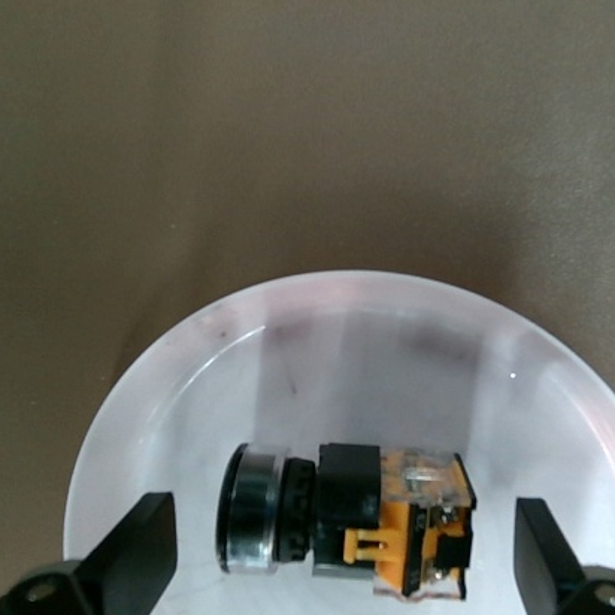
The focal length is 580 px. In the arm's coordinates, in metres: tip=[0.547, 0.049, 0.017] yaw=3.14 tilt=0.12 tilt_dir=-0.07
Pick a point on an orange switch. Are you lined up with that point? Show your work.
Orange switch: at (350, 523)
Going straight down, the gripper lands at: (350, 511)
Gap right in the picture: about 0.003 m
Gap up in the picture: about 0.005 m, after correcting for the viewing angle (in raw pixels, the point is below the landing spot)
Picture right, in the arm's axes = (cos(yaw), sin(yaw)) = (cos(3.14), sin(3.14)) = (-1.000, 0.002)
Picture up, in the arm's axes = (-sin(yaw), cos(yaw)) = (-0.002, -1.000)
Move = gap right * picture right + gap up * picture up = 0.003 * (-1.000, 0.002) + 0.005 * (-0.002, -1.000) = (-0.003, -0.005) m
New position = tip + move = (0.547, 0.049) + (-0.003, -0.005) = (0.544, 0.044) m
Distance to move = sqrt((-0.003)^2 + (-0.005)^2) = 0.006 m
Lined up (within 0.02 m)? 0.006 < 0.02, so yes
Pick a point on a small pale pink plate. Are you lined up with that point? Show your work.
Small pale pink plate: at (176, 388)
Going straight down, the gripper lands at: (350, 511)
Gap right in the picture: about -0.057 m
Gap up in the picture: about 0.031 m
Picture right, in the arm's axes = (cos(yaw), sin(yaw)) = (cos(3.14), sin(3.14)) = (-1.000, 0.002)
Picture up, in the arm's axes = (-sin(yaw), cos(yaw)) = (-0.002, -1.000)
Move = gap right * picture right + gap up * picture up = -0.057 * (-1.000, 0.002) + 0.031 * (-0.002, -1.000) = (0.057, -0.031) m
New position = tip + move = (0.547, 0.049) + (0.057, -0.031) = (0.604, 0.018) m
Distance to move = sqrt(0.057^2 + (-0.031)^2) = 0.065 m
Lined up (within 0.02 m)? 0.065 >= 0.02, so no
